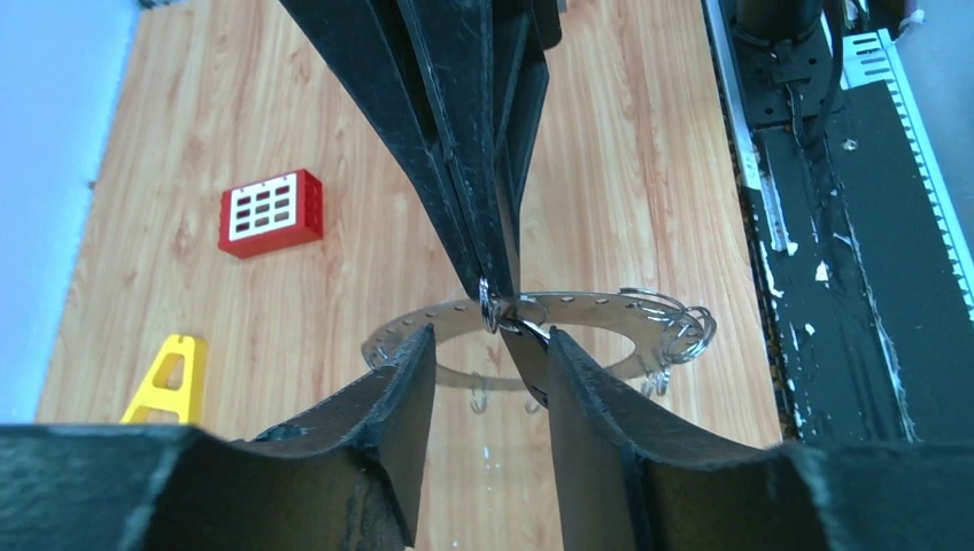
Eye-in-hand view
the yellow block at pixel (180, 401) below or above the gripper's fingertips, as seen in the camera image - Below.
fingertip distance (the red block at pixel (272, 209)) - 39.6 cm.
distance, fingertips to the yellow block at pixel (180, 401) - 43.5 cm.
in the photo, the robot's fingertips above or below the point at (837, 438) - Above.
